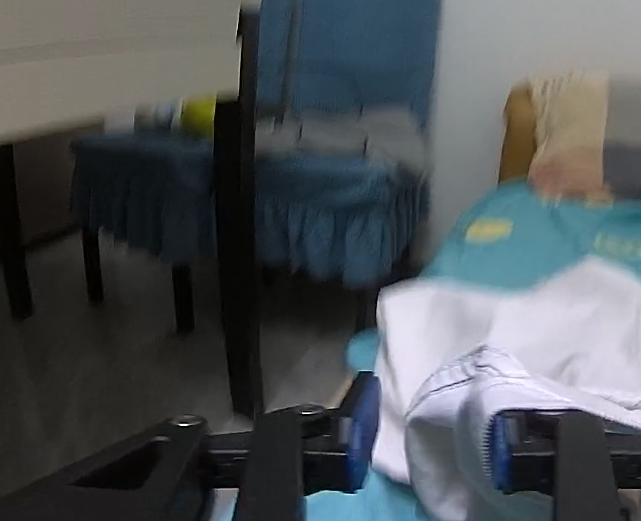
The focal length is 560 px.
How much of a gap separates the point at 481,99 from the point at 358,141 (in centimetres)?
36.8

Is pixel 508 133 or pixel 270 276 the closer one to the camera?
pixel 508 133

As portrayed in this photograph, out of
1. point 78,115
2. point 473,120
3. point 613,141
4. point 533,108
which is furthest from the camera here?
point 473,120

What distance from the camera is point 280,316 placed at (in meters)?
1.347

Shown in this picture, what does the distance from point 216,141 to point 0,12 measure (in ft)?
1.423

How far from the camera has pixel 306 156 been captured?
1.042m

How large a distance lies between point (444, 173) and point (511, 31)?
39.0 cm

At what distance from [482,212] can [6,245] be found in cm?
109.6

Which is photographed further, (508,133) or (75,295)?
(75,295)

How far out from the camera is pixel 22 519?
0.064m

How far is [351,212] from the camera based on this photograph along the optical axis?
3.462 ft

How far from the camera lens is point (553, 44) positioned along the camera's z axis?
45.15 inches

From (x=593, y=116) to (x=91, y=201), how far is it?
1.105 meters

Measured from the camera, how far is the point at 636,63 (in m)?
1.064

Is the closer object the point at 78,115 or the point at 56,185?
the point at 78,115

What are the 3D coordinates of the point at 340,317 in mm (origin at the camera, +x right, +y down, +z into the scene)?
(47, 135, 1341)

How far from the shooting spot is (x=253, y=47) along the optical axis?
764mm

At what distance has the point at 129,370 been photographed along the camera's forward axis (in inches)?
44.66

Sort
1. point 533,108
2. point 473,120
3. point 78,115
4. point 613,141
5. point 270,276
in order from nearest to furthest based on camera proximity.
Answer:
point 78,115, point 613,141, point 533,108, point 473,120, point 270,276

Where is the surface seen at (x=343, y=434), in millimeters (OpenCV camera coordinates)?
(4, 32, 99)

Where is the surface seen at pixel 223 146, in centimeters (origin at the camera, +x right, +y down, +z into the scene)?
(-14.6, -16.5, 80.7)

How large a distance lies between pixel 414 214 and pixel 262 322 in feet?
1.429

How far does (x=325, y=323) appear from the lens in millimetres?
1324
